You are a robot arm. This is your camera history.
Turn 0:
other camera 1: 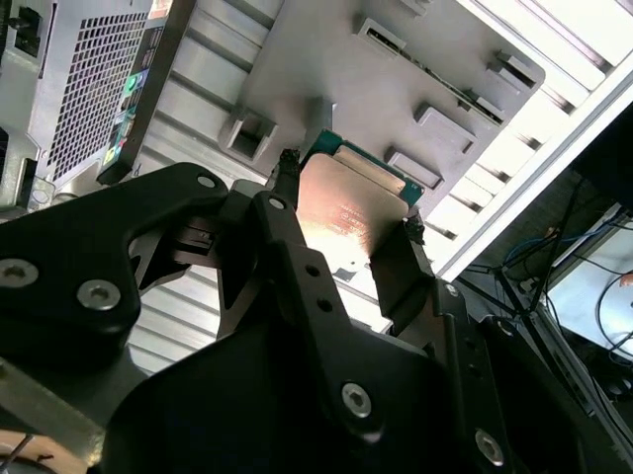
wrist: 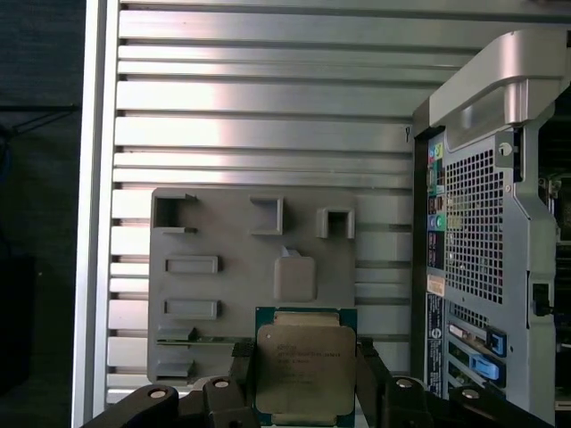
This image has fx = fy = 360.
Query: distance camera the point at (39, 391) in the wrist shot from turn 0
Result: about 121.2 cm
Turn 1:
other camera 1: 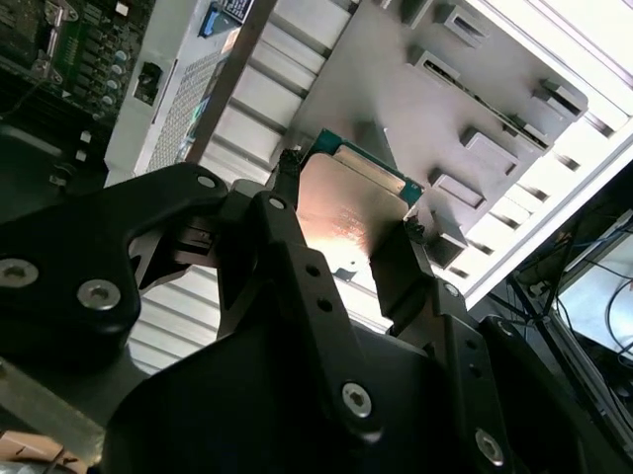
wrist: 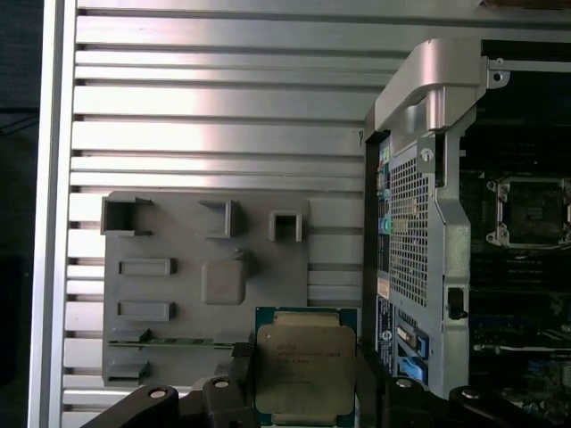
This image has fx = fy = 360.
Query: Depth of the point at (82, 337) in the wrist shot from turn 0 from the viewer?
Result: about 38.0 cm
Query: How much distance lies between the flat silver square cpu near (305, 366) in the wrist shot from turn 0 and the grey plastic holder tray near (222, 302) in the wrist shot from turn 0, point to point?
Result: about 23.7 cm
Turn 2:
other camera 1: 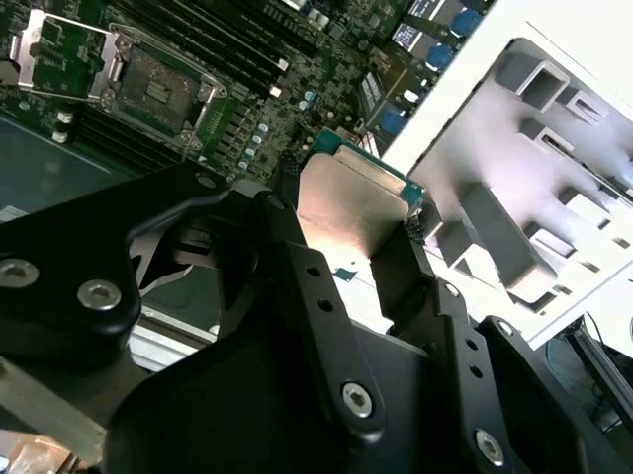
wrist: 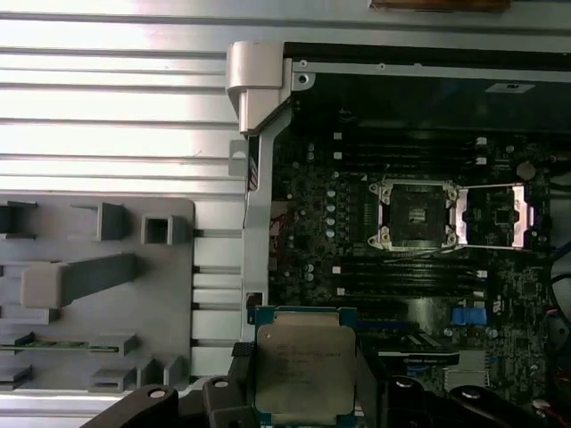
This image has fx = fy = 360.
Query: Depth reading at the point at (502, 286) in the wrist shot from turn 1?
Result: about 36.8 cm
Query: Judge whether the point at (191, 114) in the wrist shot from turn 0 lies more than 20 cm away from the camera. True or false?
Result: true
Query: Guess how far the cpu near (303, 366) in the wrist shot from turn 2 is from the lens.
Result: about 15.1 cm
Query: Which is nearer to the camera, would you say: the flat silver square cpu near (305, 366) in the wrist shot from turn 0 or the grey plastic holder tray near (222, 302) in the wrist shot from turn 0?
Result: the flat silver square cpu
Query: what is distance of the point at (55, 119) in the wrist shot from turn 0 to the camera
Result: about 113.5 cm
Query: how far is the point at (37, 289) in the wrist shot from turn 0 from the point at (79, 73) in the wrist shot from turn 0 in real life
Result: about 78.4 cm
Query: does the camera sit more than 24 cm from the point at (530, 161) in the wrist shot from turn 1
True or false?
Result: true
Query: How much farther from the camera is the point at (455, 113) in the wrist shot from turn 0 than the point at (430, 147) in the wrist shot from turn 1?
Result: 5.6 cm
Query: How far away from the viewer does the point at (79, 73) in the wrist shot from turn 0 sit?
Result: about 126.8 cm
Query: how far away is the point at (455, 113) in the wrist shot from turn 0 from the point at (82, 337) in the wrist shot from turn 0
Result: about 43.0 cm
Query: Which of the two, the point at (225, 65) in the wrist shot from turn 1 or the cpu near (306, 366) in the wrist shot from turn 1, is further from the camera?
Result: the point at (225, 65) in the wrist shot from turn 1
